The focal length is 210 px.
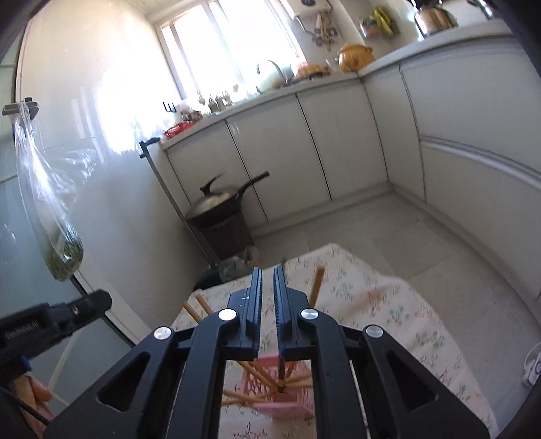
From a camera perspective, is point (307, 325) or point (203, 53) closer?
point (307, 325)

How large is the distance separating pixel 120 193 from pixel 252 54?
1492 millimetres

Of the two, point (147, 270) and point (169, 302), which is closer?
point (147, 270)

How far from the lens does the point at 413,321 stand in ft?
0.84

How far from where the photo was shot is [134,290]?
591mm

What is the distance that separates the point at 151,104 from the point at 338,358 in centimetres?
145.9

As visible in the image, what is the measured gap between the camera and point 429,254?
0.63 metres

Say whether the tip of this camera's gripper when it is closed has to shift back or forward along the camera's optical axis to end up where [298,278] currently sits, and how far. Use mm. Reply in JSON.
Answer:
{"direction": "forward", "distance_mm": 338}

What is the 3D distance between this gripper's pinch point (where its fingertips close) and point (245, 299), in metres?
0.04

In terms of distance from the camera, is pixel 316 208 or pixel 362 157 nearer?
pixel 362 157

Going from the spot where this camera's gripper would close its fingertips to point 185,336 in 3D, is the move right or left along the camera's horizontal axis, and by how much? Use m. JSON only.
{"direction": "left", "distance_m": 0.034}

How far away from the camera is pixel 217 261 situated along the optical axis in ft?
3.51

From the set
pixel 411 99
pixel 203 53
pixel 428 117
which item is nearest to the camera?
pixel 428 117

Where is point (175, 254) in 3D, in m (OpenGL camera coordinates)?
(-0.429, -0.144, -0.914)

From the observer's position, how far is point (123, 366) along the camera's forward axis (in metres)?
0.04

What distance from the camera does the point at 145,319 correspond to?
586 millimetres

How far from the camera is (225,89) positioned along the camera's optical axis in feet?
4.65

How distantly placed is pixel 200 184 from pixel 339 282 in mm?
972

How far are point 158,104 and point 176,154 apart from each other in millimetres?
466

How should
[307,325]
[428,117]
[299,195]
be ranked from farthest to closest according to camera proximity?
[299,195]
[428,117]
[307,325]

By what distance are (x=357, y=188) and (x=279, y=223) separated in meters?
0.53

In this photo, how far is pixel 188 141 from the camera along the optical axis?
1043 millimetres

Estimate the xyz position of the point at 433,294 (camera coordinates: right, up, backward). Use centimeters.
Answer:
(55.0, -23.4, -49.1)

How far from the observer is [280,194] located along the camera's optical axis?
118.4 cm

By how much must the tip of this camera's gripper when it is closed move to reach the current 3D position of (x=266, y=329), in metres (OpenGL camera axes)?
(-0.001, -0.170, -0.241)

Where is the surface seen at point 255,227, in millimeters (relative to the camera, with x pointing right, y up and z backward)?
(-70, -24, -1279)

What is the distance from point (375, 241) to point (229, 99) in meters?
1.47
